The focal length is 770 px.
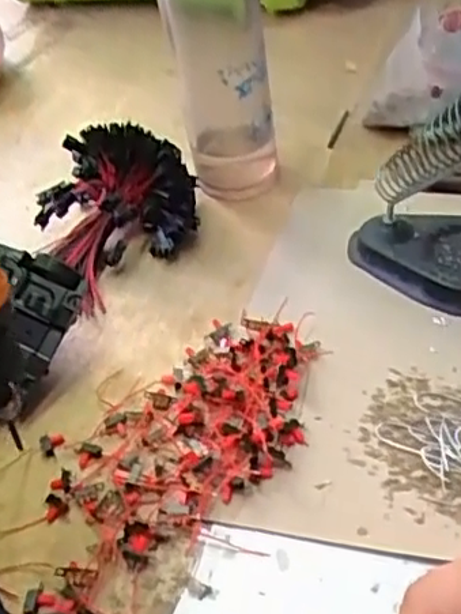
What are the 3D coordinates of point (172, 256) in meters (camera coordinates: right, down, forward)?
(-0.040, -0.034, 0.526)

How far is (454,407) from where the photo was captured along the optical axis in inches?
15.43

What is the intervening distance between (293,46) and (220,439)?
621 millimetres

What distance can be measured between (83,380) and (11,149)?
29.0cm

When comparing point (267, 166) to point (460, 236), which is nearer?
point (460, 236)

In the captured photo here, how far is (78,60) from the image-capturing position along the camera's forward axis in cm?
77.1

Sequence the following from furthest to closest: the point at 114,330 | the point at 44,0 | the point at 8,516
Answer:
the point at 44,0, the point at 114,330, the point at 8,516

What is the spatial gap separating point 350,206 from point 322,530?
25.0 centimetres

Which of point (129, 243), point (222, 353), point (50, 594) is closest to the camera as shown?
point (50, 594)

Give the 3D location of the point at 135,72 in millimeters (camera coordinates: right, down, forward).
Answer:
(-86, -212, 706)

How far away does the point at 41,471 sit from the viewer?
1.329ft

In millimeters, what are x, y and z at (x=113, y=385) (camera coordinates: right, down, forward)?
(-66, 45, 439)

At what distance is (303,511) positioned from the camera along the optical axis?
1.185 ft

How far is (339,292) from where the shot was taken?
47.6cm

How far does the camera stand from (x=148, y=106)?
2.215ft

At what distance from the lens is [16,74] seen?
795 mm

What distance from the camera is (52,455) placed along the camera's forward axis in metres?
0.411

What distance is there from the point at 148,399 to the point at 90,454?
1.67 inches

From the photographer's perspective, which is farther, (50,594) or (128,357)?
(128,357)

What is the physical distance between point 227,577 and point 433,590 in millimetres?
140

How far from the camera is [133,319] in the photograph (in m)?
0.487

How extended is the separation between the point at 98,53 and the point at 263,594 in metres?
0.592

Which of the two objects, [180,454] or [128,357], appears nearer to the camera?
[180,454]
